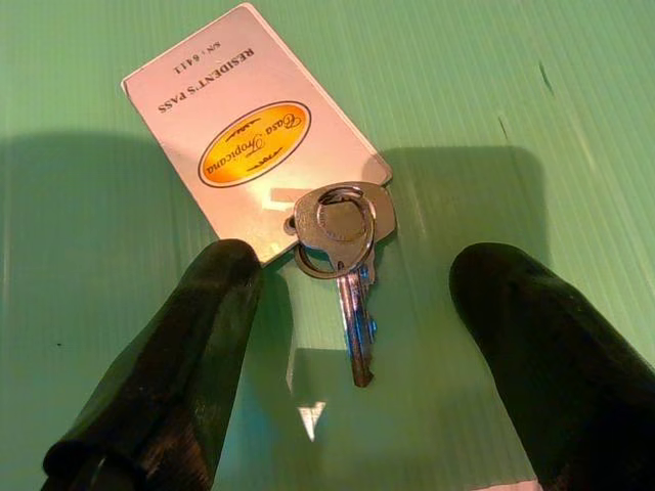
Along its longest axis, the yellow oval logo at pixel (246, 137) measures 37 mm.
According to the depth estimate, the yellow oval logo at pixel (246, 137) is 120 mm from the camera.
